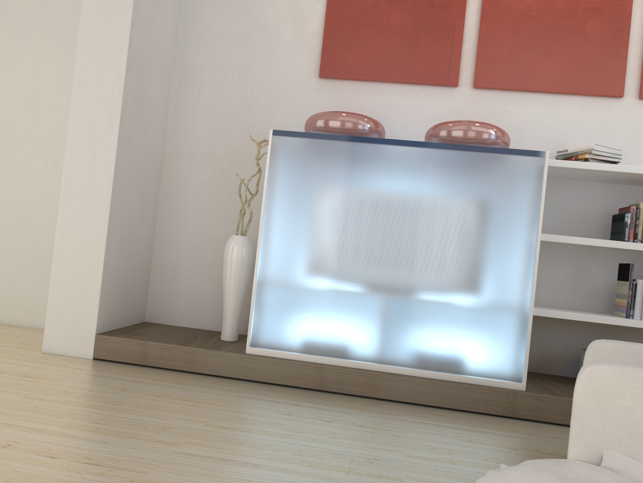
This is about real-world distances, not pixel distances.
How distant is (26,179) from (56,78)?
84cm

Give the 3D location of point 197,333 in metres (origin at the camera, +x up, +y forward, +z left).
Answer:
(-0.65, 3.96, 0.88)

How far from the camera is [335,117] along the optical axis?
3.49 metres

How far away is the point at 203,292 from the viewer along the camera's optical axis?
4.19 m

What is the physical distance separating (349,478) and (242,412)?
2.78 ft

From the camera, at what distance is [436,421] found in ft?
9.78

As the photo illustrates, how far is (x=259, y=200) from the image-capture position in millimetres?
4151

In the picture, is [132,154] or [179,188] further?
[179,188]

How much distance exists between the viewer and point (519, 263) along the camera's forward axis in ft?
10.6

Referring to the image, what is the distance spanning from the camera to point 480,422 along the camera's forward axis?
3.06 meters

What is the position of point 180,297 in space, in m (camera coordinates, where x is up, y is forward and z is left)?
(-0.42, 4.21, 1.06)

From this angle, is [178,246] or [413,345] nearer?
[413,345]

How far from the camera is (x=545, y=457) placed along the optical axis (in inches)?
102

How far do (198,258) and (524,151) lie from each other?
94.7 inches

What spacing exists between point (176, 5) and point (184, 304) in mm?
2245

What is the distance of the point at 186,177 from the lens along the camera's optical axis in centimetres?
423

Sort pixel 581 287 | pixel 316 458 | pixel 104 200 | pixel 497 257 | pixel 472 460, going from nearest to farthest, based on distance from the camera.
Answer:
pixel 316 458 → pixel 472 460 → pixel 497 257 → pixel 104 200 → pixel 581 287

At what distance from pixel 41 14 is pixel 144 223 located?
6.45 ft

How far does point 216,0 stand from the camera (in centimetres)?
424

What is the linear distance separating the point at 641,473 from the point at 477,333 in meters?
1.53

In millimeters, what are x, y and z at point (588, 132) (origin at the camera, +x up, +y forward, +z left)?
(756, 3864, -1854)

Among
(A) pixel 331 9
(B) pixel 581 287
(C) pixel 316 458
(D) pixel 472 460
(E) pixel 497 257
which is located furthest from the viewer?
(A) pixel 331 9

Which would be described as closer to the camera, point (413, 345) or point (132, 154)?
point (413, 345)
